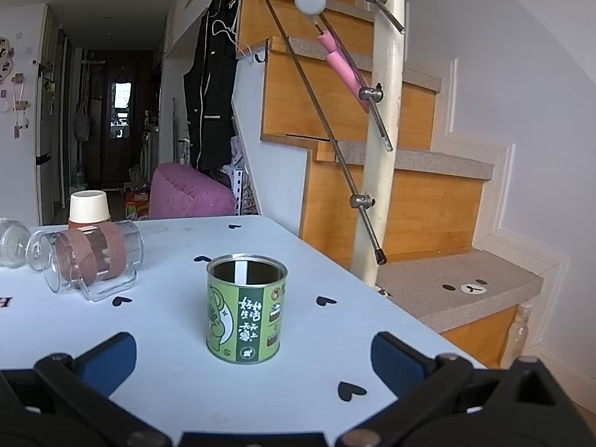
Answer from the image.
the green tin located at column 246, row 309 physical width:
7 cm
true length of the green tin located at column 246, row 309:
11 cm
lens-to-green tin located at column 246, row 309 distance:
31 cm
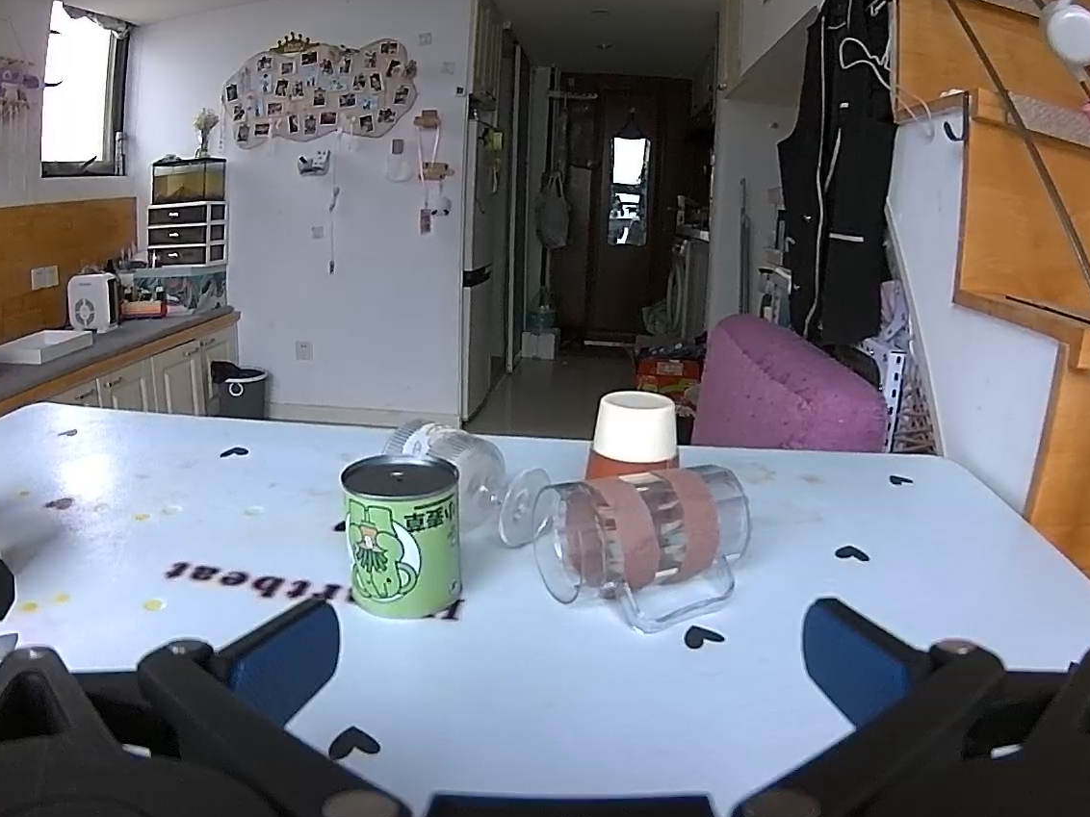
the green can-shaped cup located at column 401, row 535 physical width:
7 cm
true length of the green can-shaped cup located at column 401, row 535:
10 cm
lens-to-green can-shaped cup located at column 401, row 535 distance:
41 cm
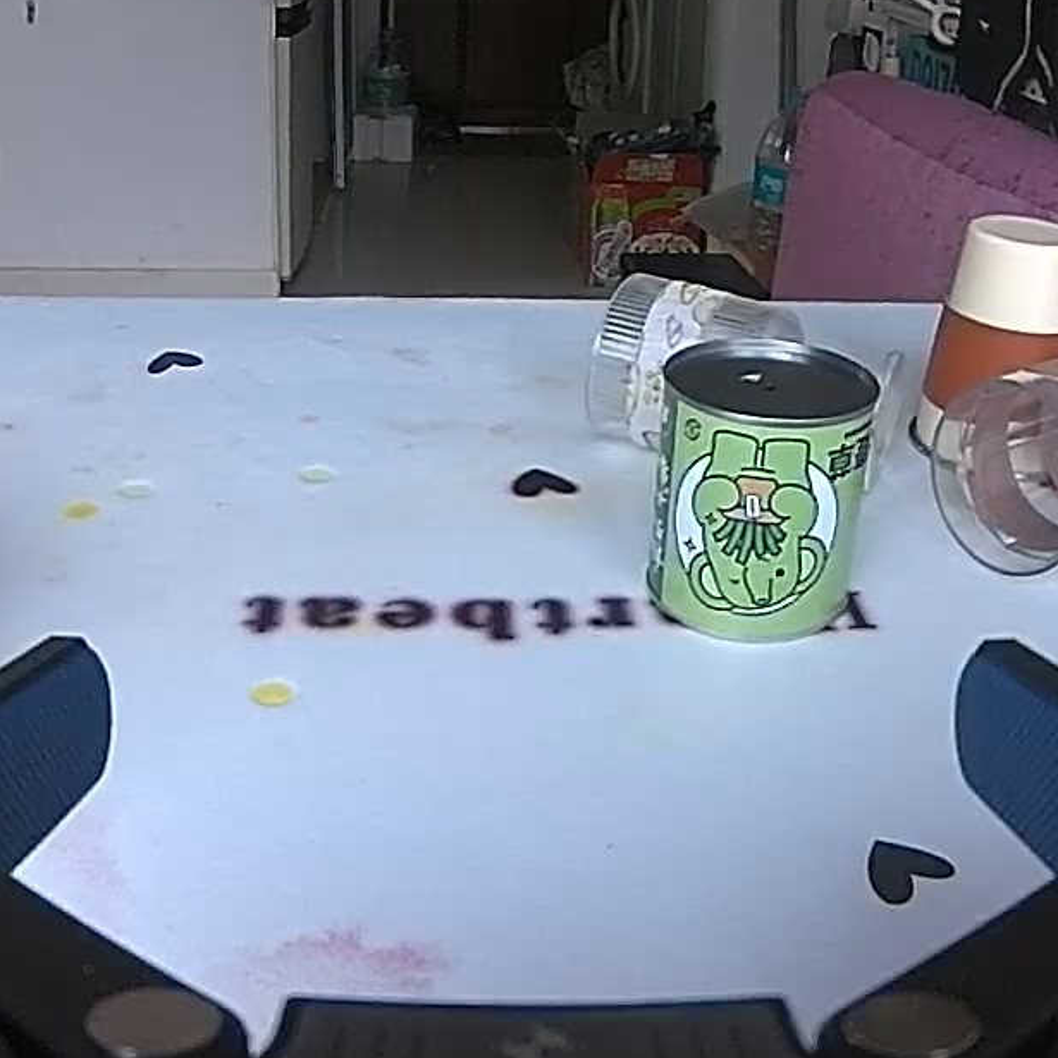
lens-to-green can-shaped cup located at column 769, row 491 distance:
40 cm
